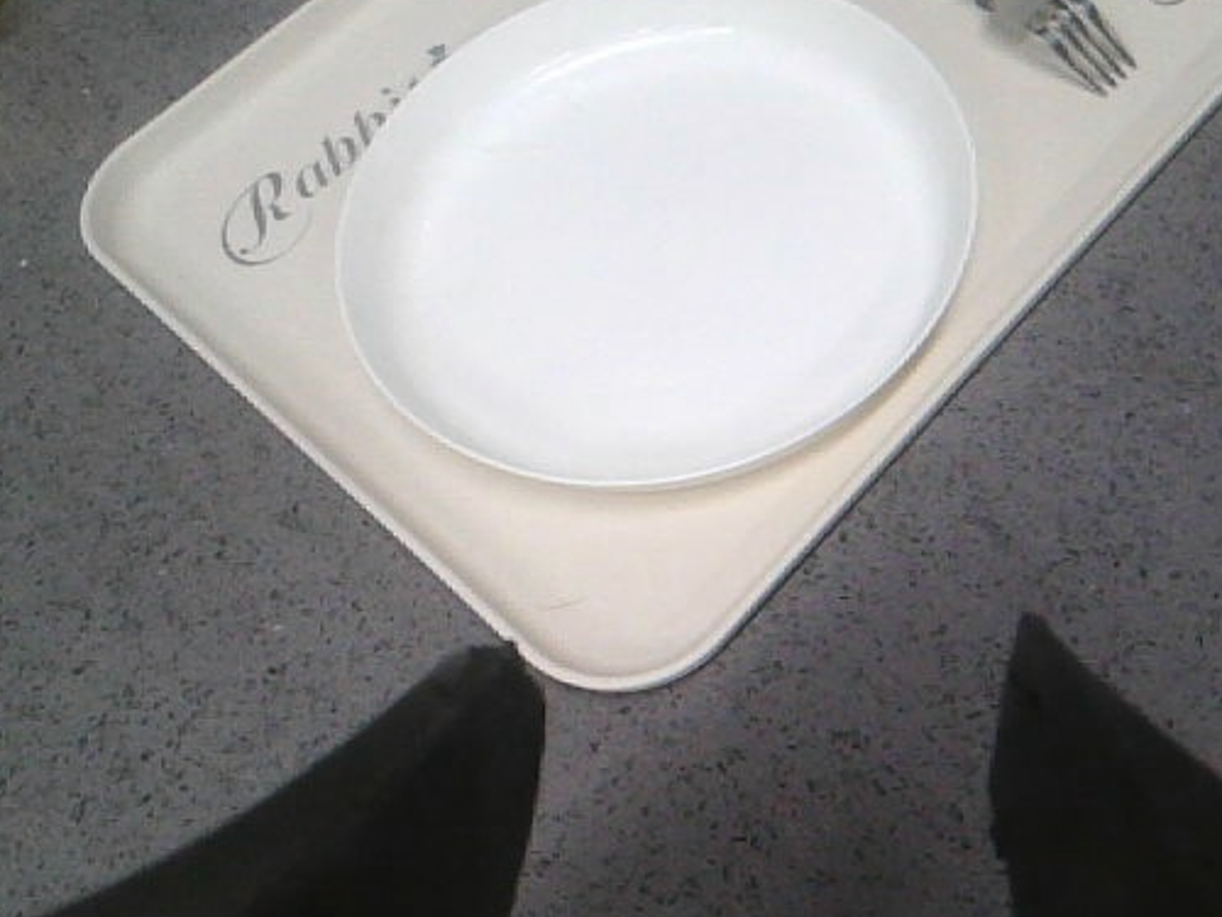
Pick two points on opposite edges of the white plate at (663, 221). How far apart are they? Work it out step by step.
Actual span ~ 18.4 cm
Opposite edges: (340, 229), (971, 229)
Span in the image = 971 - 340 = 631 px
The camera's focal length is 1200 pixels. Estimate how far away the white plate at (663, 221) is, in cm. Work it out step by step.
Depth = focal length * actual span / span in the image = 1200 * 18.4 / 631 = 35.0 cm
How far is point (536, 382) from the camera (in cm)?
33.9
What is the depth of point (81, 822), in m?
0.299
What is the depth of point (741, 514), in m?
0.314
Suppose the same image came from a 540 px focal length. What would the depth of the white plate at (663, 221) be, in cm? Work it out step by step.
Depth = focal length * actual span / span in the image = 540 * 18.4 / 631 = 15.7 cm
